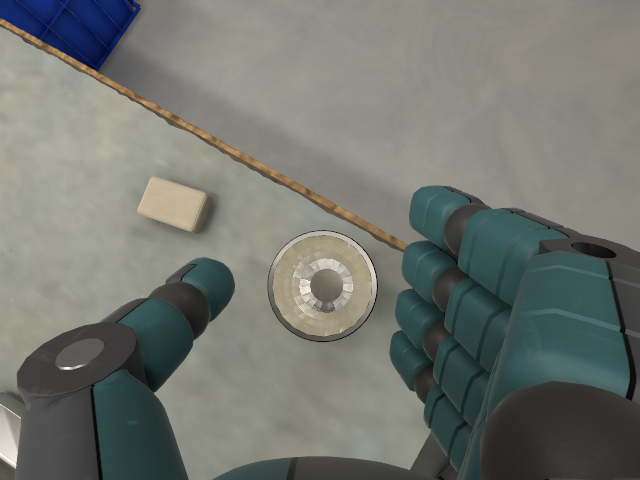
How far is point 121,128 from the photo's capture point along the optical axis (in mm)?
391

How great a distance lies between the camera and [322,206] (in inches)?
13.79

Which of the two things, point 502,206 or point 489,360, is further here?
point 502,206

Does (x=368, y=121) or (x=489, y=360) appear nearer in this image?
(x=489, y=360)

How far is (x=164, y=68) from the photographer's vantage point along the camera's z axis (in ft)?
4.22

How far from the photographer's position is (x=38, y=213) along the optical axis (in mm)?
386

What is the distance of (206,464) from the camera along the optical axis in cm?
32.4

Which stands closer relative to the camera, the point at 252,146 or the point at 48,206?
the point at 48,206

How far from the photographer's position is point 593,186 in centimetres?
104.8

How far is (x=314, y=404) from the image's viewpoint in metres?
0.32

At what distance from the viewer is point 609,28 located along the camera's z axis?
1119mm

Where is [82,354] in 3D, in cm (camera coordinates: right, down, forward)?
(-7.4, 3.6, 10.2)

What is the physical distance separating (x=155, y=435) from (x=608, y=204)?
4.466 ft

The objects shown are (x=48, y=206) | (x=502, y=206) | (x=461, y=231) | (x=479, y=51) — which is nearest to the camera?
(x=461, y=231)

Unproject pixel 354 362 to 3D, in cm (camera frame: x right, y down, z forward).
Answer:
(3.4, 12.1, 32.3)

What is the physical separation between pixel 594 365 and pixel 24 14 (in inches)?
62.04

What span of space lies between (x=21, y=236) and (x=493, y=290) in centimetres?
49.4

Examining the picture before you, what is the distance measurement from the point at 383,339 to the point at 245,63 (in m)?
1.26

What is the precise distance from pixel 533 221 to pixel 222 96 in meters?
1.33

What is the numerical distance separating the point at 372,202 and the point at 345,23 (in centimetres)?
70.3

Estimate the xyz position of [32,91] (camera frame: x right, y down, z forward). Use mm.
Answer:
(-364, -188, 412)

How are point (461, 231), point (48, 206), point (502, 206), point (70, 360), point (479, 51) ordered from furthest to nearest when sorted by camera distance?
point (479, 51)
point (502, 206)
point (48, 206)
point (461, 231)
point (70, 360)

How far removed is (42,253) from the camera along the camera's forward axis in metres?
0.38
